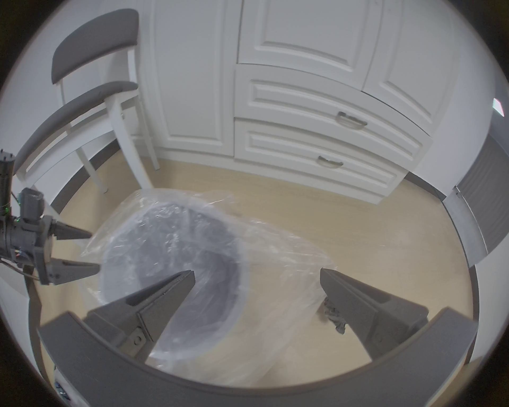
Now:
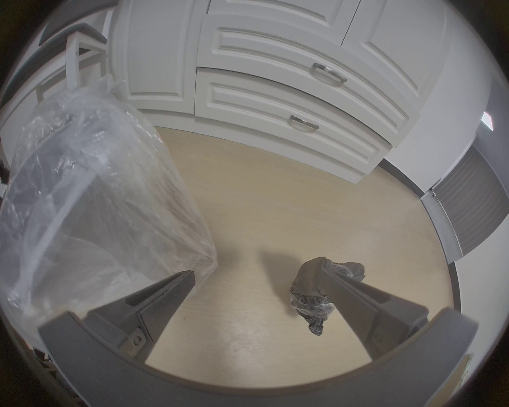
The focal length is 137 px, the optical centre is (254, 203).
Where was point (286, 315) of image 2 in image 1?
[319, 321]
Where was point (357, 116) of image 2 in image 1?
[376, 152]
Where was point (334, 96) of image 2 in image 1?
[356, 138]
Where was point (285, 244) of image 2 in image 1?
[318, 269]
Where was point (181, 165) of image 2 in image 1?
[231, 205]
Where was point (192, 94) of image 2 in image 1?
[231, 140]
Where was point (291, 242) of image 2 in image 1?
[323, 266]
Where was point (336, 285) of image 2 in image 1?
on the gripper
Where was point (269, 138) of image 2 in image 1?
[300, 174]
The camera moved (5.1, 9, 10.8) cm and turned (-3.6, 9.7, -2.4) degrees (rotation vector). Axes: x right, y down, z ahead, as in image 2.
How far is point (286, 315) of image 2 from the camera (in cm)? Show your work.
Match in image 1: (319, 321)
Lens distortion: too large to triangulate
Estimated depth ≈ 22.5 cm
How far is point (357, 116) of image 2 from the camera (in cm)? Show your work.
Match in image 1: (376, 152)
Lens distortion: too large to triangulate
Estimated depth ≈ 34.5 cm
